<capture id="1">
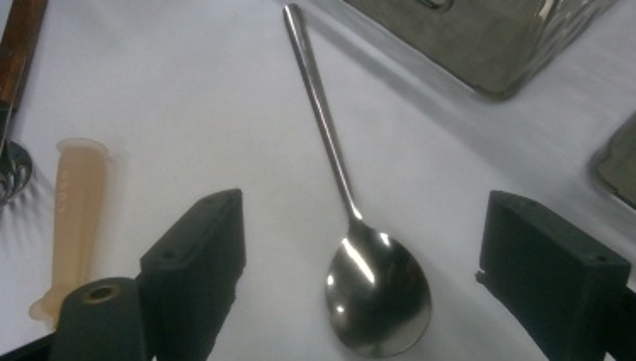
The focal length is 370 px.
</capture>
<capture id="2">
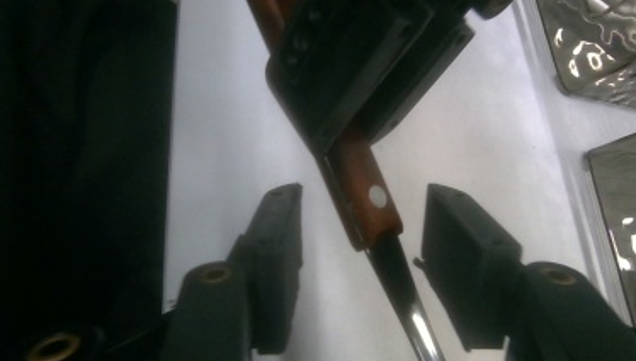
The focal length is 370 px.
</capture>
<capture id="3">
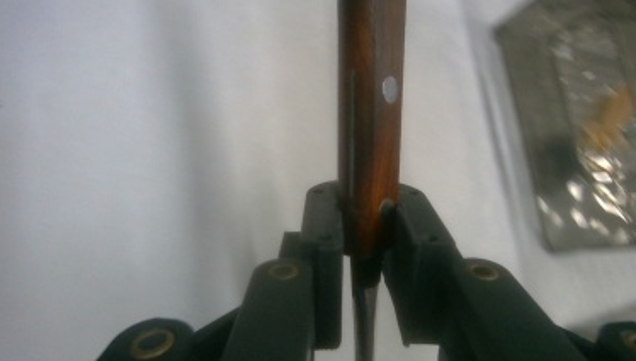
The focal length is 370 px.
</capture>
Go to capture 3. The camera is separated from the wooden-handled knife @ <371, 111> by 7.8 cm.
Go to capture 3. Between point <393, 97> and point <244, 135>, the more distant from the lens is point <244, 135>.
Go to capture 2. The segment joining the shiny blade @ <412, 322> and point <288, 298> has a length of 3.3 cm.
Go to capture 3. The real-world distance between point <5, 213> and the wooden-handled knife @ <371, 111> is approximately 10.6 cm.
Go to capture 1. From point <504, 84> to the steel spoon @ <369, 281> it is 10.0 cm.
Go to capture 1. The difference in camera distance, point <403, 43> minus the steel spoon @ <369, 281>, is 5.8 cm.
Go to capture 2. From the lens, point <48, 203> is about 15.7 cm away.
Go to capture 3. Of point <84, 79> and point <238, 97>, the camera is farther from point <238, 97>.
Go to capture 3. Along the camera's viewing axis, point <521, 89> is 21.9 cm out.
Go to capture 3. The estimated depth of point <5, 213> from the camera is 10.7 cm.
